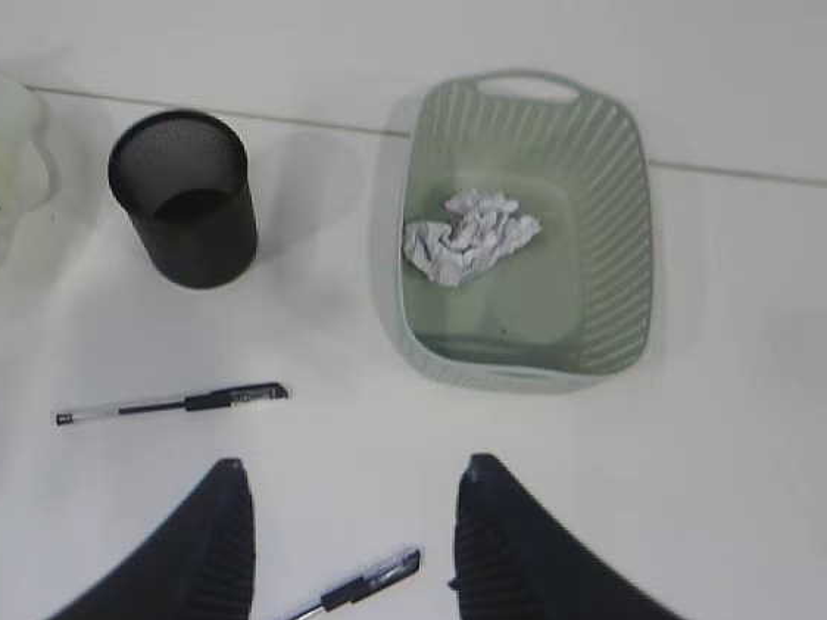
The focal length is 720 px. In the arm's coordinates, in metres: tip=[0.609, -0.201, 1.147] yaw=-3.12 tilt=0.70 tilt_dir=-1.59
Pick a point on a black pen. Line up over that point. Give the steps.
Black pen: pixel (265, 390)
Spot straight below the gripper: (324, 511)
Offset right in the image ~ -0.039 m
Offset up in the image ~ 0.080 m
Image right, in the arm's axes = (cos(yaw), sin(yaw)) = (cos(-3.12), sin(-3.12)) = (-1.000, -0.022)
Image up, in the arm's axes = (-sin(yaw), cos(yaw)) = (0.022, -1.000)
Move = offset right * image right + offset up * image up = -0.039 * (-1.000, -0.022) + 0.080 * (0.022, -1.000) = (0.041, -0.079) m
Target = tip + move = (0.609, -0.201) + (0.041, -0.079) = (0.650, -0.280) m
Distance to move = sqrt(0.041**2 + (-0.079)**2) = 0.089 m
Lined up already (within 0.02 m)? 0.089 >= 0.02, so no
